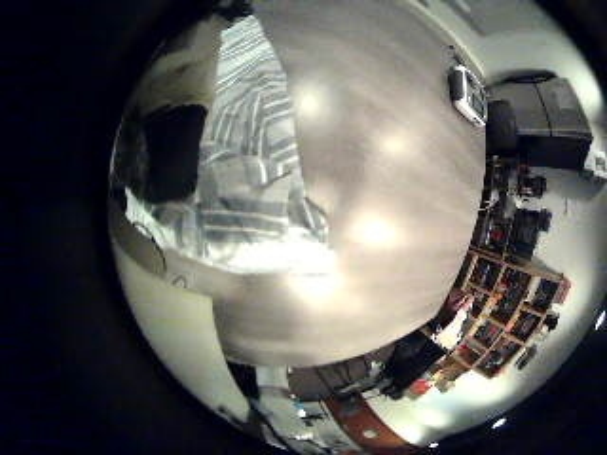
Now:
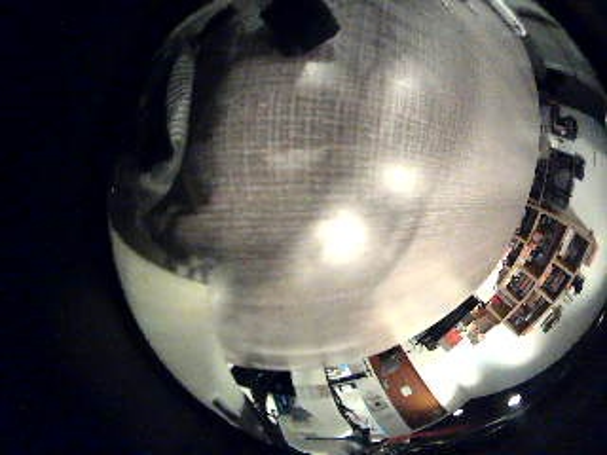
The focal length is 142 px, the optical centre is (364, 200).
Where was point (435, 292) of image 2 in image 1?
[377, 297]
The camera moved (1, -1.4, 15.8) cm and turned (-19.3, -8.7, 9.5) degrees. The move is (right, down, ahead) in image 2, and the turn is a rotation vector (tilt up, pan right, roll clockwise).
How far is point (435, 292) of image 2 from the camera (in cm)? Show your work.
Match in image 1: (377, 297)
Lens distortion: too large to triangulate
Depth by eye ~ 13.8 cm
